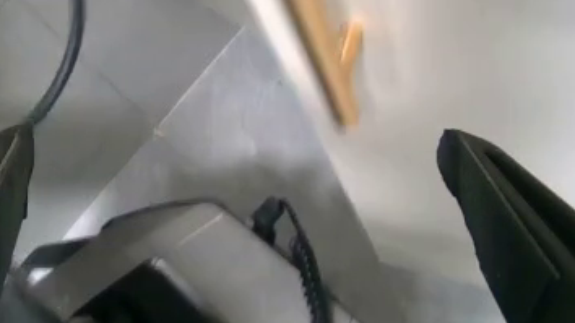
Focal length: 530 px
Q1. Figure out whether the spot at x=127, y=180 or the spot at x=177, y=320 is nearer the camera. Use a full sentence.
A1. In this photo, of the spot at x=177, y=320 and the spot at x=127, y=180, the one closer to the camera is the spot at x=177, y=320.

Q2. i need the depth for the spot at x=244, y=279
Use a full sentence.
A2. From the viewpoint of this photo, the spot at x=244, y=279 is 75.4 cm away.

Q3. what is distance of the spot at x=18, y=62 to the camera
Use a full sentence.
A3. The spot at x=18, y=62 is at a depth of 81.2 cm.

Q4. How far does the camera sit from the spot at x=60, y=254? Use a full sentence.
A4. The spot at x=60, y=254 appears at a camera distance of 77.7 cm.

